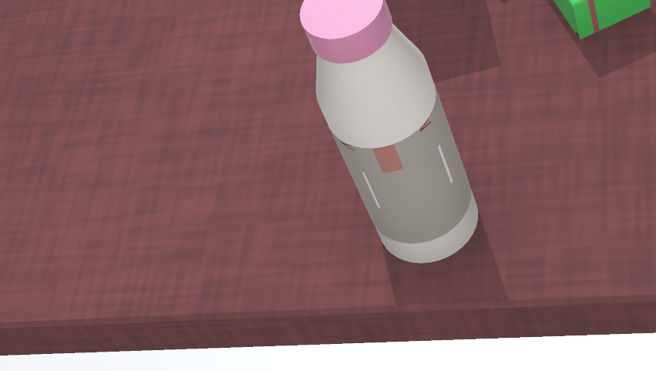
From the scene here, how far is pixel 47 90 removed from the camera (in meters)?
0.69

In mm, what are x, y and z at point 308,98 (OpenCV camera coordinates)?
(-9, -40, 639)

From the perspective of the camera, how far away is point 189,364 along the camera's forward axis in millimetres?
1544

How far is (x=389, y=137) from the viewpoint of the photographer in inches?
19.75

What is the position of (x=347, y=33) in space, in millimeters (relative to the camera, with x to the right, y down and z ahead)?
(7, -52, 468)

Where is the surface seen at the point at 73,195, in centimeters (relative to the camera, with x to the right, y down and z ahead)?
(-11.9, 0.5, 64.6)

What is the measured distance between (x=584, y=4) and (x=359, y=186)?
13.9 centimetres

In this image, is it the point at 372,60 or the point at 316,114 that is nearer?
the point at 372,60

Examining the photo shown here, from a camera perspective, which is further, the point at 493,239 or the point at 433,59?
the point at 433,59

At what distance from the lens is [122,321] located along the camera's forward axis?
596 mm

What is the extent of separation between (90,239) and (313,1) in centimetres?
19.9

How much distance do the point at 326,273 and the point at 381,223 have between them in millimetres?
40

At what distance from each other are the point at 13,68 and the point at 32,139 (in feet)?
0.18

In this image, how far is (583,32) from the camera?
24.00 inches

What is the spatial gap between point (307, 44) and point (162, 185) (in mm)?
98

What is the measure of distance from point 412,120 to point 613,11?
151mm

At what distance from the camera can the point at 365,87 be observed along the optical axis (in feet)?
1.60

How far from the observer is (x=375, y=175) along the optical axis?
521mm

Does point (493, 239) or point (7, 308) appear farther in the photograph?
point (7, 308)

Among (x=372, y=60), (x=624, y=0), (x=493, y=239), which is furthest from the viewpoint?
(x=624, y=0)

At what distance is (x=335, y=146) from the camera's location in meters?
0.62

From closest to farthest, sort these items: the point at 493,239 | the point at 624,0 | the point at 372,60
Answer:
1. the point at 372,60
2. the point at 493,239
3. the point at 624,0

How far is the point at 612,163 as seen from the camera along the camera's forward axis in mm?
569
